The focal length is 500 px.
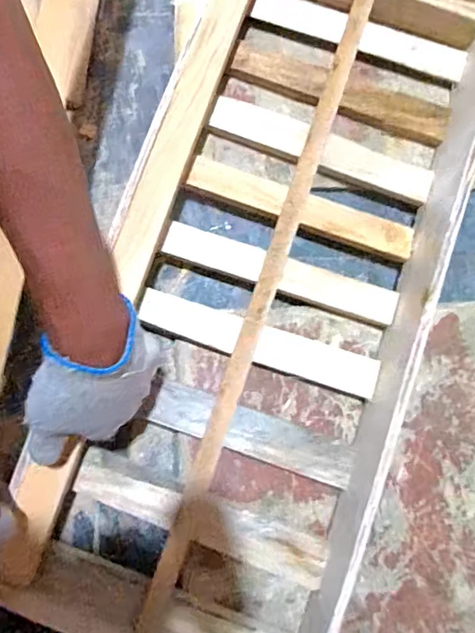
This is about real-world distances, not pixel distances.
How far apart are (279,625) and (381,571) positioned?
0.11 meters

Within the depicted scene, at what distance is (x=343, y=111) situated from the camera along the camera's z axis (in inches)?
21.09

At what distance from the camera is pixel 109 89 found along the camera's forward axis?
21.34 inches

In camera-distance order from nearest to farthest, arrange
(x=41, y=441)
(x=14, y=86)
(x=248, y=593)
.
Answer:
(x=14, y=86) → (x=41, y=441) → (x=248, y=593)

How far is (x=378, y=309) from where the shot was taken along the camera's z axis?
20.10 inches

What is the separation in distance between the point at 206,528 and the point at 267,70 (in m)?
0.47

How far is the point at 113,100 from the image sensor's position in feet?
1.78

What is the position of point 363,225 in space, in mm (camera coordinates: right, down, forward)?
(128, -97, 517)

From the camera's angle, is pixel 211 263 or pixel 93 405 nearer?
pixel 93 405

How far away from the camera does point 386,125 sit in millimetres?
539

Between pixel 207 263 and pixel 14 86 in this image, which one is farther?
pixel 207 263

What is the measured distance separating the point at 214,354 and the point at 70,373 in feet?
0.70

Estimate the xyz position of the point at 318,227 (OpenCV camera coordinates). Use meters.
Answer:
(0.081, -0.094, 0.512)

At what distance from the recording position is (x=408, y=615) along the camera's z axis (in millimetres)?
506

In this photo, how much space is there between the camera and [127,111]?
0.54m

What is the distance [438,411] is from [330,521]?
154 mm

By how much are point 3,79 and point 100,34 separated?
396mm

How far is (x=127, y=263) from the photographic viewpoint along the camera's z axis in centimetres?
46.1

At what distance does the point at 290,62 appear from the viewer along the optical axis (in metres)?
0.53

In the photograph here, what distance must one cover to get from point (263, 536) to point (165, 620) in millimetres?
109

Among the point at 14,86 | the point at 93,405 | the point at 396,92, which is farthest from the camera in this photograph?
the point at 396,92

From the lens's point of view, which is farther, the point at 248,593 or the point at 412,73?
the point at 412,73

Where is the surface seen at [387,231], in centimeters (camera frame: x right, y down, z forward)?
(15.3, -9.1, 52.1)
